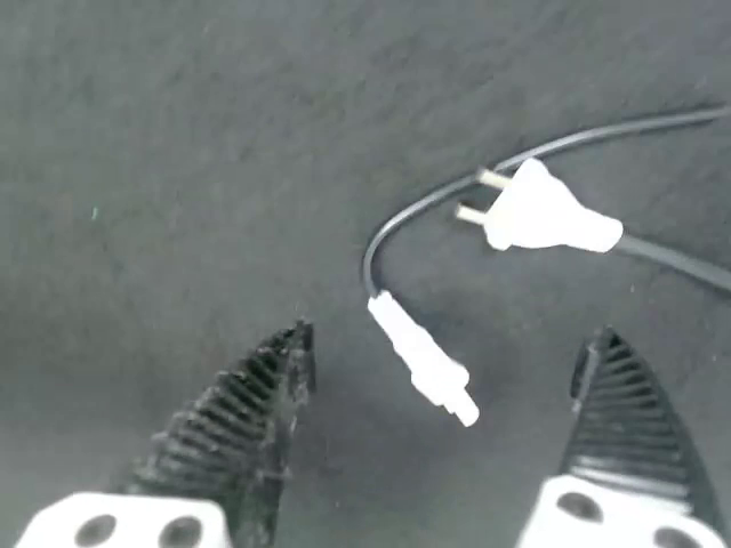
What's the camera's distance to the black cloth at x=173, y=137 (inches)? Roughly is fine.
6 in

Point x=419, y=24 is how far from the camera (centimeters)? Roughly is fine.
14 cm

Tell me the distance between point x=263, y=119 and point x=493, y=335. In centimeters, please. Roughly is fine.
11 cm

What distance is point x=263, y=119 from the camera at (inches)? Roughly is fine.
6 in

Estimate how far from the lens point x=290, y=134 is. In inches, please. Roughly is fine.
6 in

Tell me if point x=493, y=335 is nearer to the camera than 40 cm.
yes

